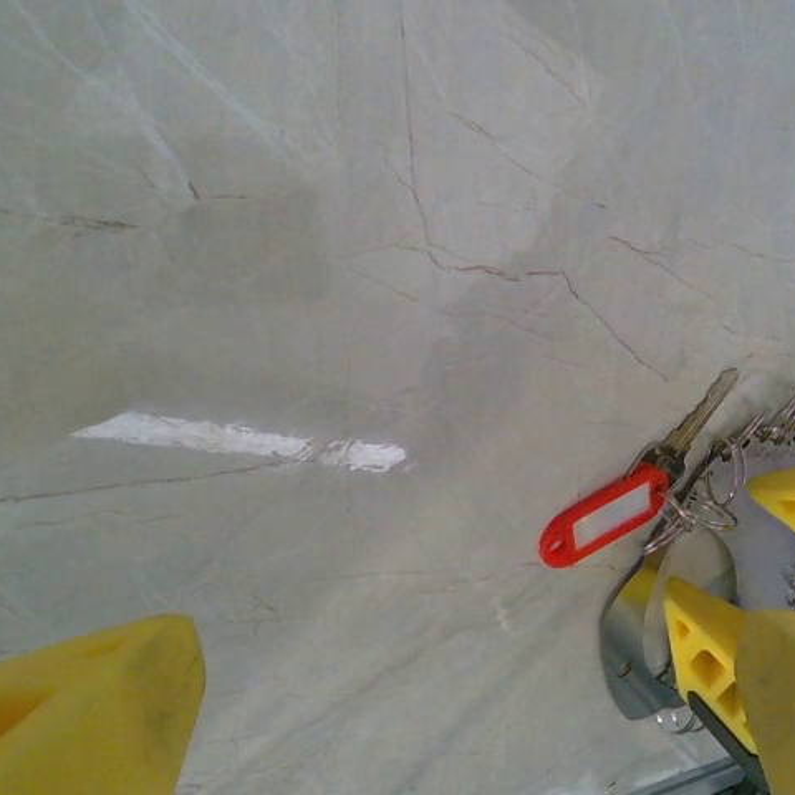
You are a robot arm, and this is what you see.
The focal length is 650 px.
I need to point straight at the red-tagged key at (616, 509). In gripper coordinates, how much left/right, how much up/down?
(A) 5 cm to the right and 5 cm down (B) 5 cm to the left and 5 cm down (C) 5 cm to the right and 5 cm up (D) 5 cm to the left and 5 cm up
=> A
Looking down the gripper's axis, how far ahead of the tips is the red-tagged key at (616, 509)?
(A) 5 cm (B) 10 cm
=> B
